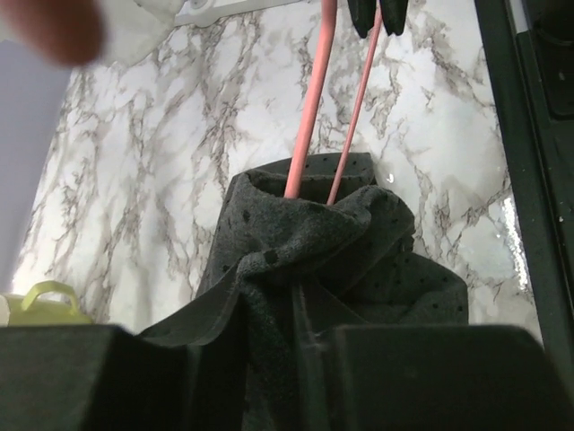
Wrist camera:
Operator: What is the direct line distance between the point at (470, 411) and the point at (416, 98) in metres? Tell me briefly.
Robot: I'd say 0.407 meters.
Operator: Estimate how far from the lens the point at (480, 373) is. Measure in metres. Tell me briefly.
Robot: About 0.031 meters from the camera.
Operator: In terms of depth, which comes first from the camera: the point at (470, 411) or the point at (187, 150)? Tell me briefly.
Robot: The point at (470, 411) is nearer.
Operator: How far into the scene is the point at (416, 98), counting from the camera in metres? Tell me briefly.
Robot: About 0.386 meters from the camera.
Operator: Need depth of the point at (212, 136) from the camera. Measure in metres. Tell me briefly.
Robot: Around 0.489 meters.
Operator: Estimate depth: the point at (278, 270). Measure in metres. Tell me briefly.
Robot: The depth is 0.117 meters.
